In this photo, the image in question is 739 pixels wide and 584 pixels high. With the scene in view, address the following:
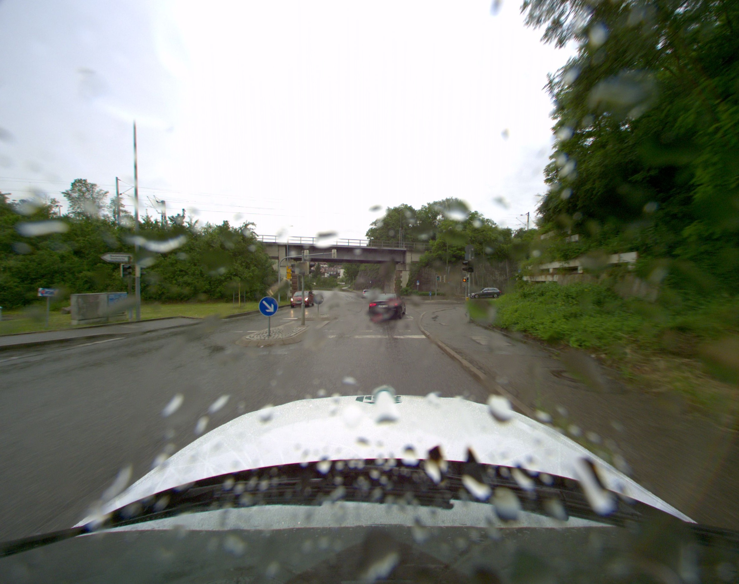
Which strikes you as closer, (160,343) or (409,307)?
(160,343)

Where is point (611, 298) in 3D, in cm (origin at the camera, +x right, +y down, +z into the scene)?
(672, 22, 783)

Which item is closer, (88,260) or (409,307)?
(409,307)

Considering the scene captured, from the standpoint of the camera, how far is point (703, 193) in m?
4.57

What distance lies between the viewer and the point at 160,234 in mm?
33952

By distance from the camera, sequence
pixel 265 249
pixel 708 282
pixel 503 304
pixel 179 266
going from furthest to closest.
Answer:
pixel 265 249
pixel 179 266
pixel 503 304
pixel 708 282

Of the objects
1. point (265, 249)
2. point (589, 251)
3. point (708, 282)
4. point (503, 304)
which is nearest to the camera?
point (708, 282)

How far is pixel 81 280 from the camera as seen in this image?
1000 inches

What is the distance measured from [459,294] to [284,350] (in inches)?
1513

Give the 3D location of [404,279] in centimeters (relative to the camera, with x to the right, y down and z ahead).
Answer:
(521, -185, 4823)

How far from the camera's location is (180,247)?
107ft

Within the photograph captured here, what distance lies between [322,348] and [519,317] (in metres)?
6.46

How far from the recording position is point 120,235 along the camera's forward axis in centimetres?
2878

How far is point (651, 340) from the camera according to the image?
16.4 feet

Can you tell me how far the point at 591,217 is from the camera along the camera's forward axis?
1218 cm

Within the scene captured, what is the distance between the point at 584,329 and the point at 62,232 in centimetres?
4441

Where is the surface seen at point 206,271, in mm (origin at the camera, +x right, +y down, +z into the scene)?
(-17737, -1962, 29197)

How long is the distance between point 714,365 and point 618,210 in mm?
8740

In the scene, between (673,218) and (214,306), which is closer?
(673,218)

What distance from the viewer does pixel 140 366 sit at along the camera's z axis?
19.1ft

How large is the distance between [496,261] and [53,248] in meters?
53.8

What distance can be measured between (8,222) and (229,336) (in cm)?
3933

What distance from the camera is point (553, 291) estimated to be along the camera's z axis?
34.0 feet
